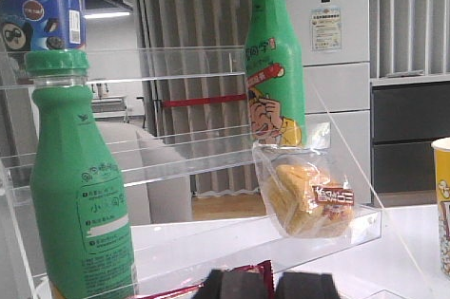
Prompt: Does a 20 centimetres opening suffice to grasp the bread across its width? Yes or no?
Response: yes

Prompt: Depth estimate for the bread, please.
Response: 45.1 centimetres

